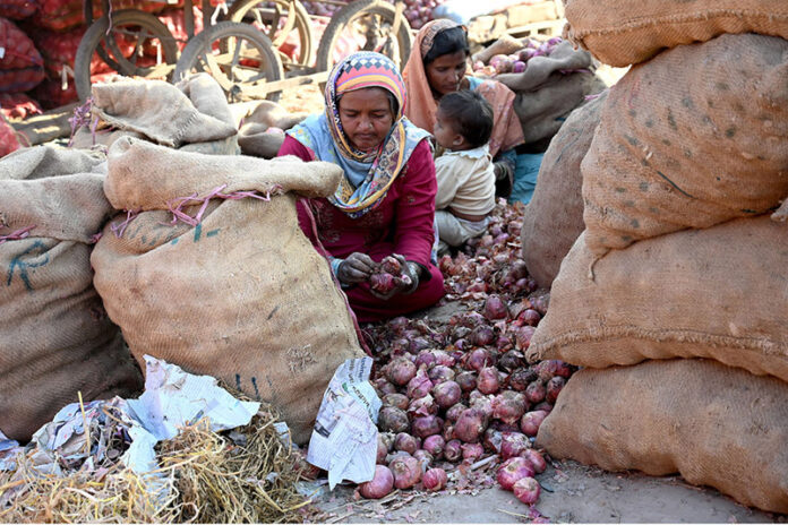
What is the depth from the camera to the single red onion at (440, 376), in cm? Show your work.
Edge pixels: (428, 374), (454, 374)
Real size parallel to the image plane ≈ 9.1 cm
Size in pixels = 454 - 428 = 26 px
Focal length ≈ 680 px
Depth = focal length · real size / size in pixels = 680 · 9.1 / 26 = 238.0 cm
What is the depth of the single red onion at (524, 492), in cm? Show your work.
Edge pixels: (527, 476), (527, 505)
Real size parallel to the image plane ≈ 7.4 cm
Size in pixels = 505 - 476 = 29 px
Depth = focal length · real size / size in pixels = 680 · 7.4 / 29 = 173.5 cm
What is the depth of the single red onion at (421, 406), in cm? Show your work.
Edge pixels: (407, 409), (438, 409)
Real size parallel to the image plane ≈ 10.1 cm
Size in pixels = 438 - 407 = 31 px
Depth = focal length · real size / size in pixels = 680 · 10.1 / 31 = 221.5 cm
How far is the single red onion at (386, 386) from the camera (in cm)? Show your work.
Edge pixels: (372, 380), (398, 392)
Real size parallel to the image plane ≈ 9.9 cm
Size in pixels = √((398 - 372)² + (392 - 380)²) = 29 px
Depth = focal length · real size / size in pixels = 680 · 9.9 / 29 = 232.1 cm
